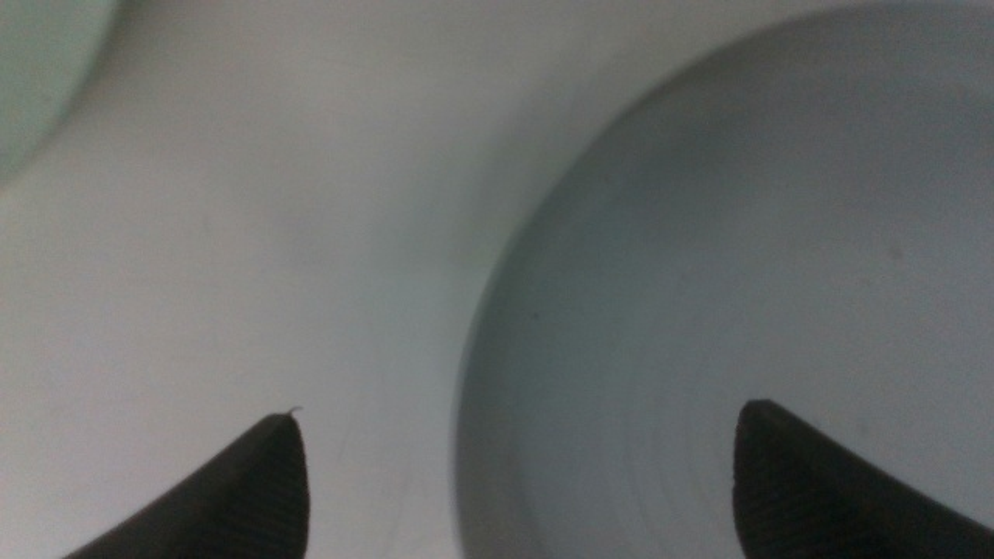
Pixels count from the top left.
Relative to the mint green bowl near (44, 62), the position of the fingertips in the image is lower.
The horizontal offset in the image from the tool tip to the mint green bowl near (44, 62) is 9.8 centimetres left.
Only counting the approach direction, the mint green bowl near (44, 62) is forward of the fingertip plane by 5.3 centimetres.
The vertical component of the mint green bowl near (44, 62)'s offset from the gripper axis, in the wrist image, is 6.2 centimetres up.
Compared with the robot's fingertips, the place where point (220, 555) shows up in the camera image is lower.
